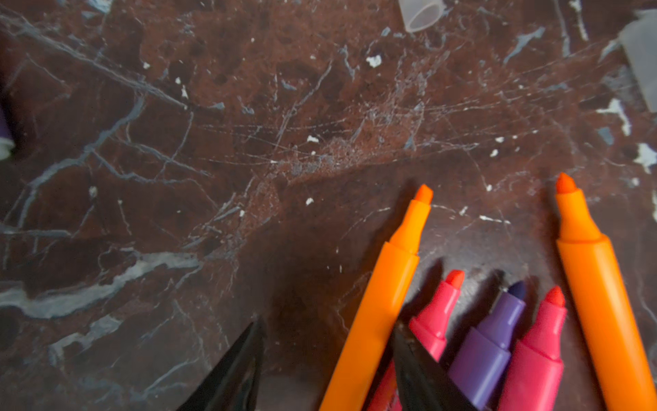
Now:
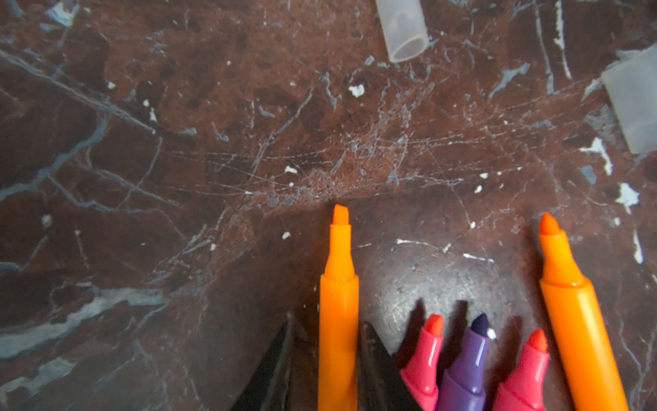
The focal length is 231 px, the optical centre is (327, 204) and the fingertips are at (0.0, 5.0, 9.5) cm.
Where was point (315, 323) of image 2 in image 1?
[338, 283]
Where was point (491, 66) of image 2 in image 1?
[505, 31]
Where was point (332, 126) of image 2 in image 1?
[351, 96]
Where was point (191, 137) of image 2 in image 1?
[219, 111]
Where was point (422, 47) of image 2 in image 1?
[436, 15]
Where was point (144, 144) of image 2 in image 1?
[177, 119]
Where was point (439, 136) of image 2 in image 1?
[455, 103]
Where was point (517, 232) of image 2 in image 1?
[533, 194]
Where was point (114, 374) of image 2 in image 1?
[156, 331]
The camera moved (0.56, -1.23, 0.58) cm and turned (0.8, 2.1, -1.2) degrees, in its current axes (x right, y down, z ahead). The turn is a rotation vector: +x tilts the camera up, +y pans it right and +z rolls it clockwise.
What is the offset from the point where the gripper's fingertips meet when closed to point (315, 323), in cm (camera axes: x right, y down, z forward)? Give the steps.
Match in image 1: (338, 283)
Lens distortion: small
Without the rotation = (338, 283) rotated by (-0.8, -2.1, 1.2) degrees = (328, 287)
Parallax in y = 287 - 323 = -36 px
Pixels from centre = 287 - 204 = 83 px
Depth = (focal length · move down - pixels from centre · move ahead) / parallax = (231 · (-1.23) - 83 · 0.58) / (-36) = (-284.13 - 48.14) / (-36) = -332.27 / (-36) = 9.2 cm
Right of the camera ≈ -0.5 cm
Down from the camera ≈ 4.5 cm
Offset = (right, down, depth) - fingertips = (-0.5, 4.5, 9.2) - (0.0, 5.0, 9.5) = (-0.5, -0.5, -0.3) cm
Between the fingers? yes
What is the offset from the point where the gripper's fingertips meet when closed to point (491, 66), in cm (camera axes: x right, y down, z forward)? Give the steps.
Match in image 1: (505, 31)
Lens distortion: small, but non-square pixels can throw off triangulation
Estimated depth ≈ 9.9 cm
Right of the camera ≈ 7.1 cm
Down from the camera ≈ -5.6 cm
Offset = (right, down, depth) - fingertips = (7.1, -5.6, 9.9) - (0.0, 5.0, 9.5) = (7.1, -10.6, 0.4) cm
Between the fingers? no
